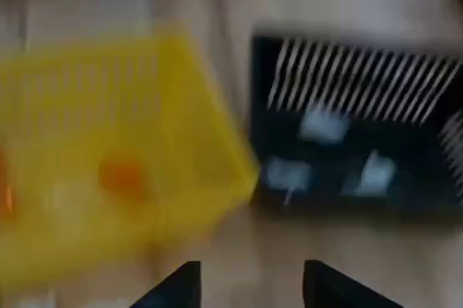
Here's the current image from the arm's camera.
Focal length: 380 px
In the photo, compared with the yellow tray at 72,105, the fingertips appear lower.
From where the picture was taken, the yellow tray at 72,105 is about 223 millimetres away.
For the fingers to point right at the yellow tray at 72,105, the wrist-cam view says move up.
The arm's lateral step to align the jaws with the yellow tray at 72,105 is 94 millimetres to the left.
